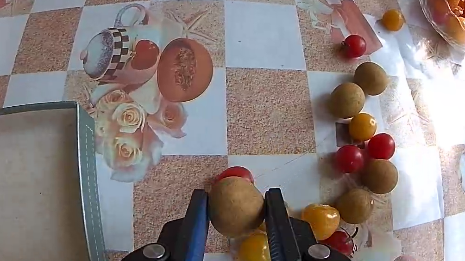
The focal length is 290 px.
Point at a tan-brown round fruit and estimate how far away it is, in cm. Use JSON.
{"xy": [235, 201], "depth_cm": 10.8}
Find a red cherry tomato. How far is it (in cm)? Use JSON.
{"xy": [382, 147], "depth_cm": 19.0}
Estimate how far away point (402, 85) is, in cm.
22.7
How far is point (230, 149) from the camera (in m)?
0.194
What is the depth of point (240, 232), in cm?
11.0
